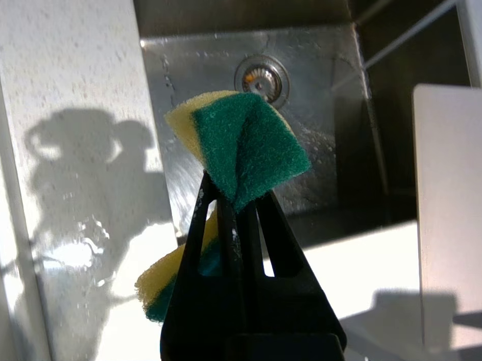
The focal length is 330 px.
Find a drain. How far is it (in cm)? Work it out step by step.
Pixel: (261, 75)
Opposite edges: (238, 67), (288, 89)
Size in the image = √((288 - 238)² + (89 - 67)²) = 55 px
Real size ≈ 11.1 cm
Distance from the camera = focal length × real size / size in the image = 330 × 11.1 / 55 = 66.6 cm
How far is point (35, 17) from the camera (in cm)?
35.2
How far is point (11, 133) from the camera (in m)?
0.339
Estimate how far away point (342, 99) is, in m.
0.690
